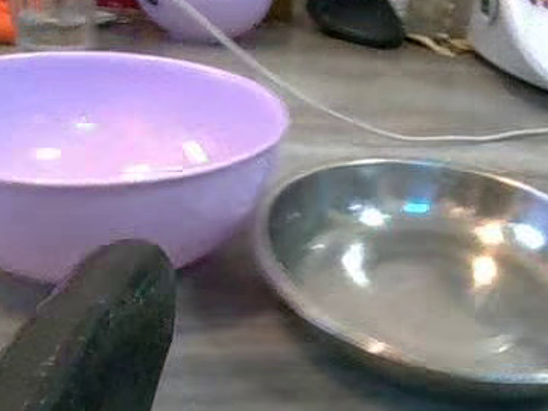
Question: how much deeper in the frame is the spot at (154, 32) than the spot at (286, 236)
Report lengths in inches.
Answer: 14.3

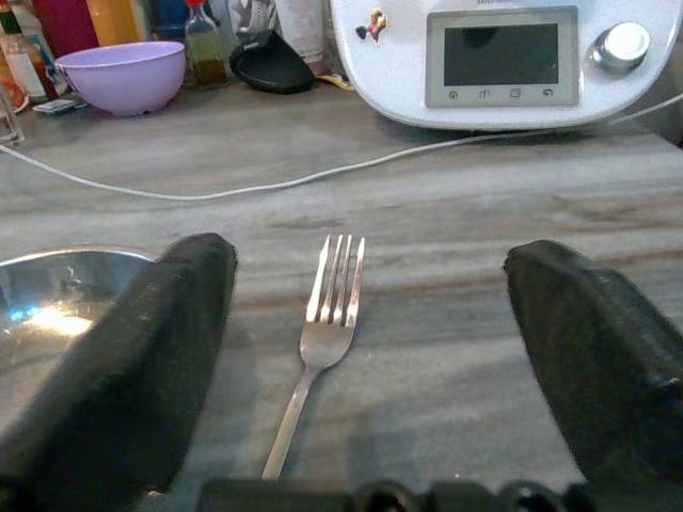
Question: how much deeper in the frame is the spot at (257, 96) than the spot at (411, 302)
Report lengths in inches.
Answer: 13.3

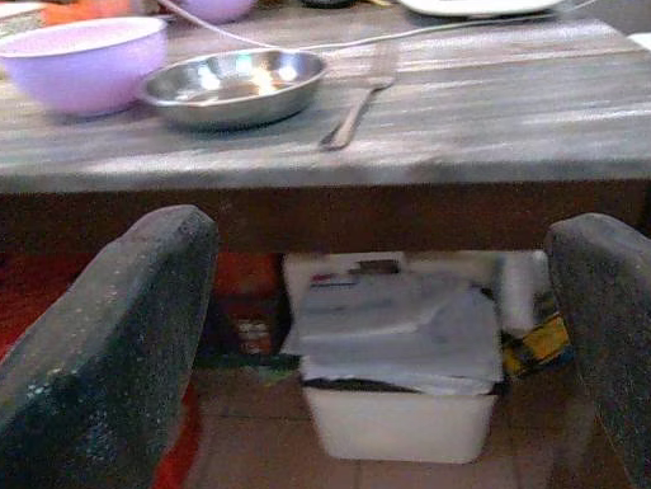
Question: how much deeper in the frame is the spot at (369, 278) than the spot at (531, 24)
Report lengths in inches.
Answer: 12.3

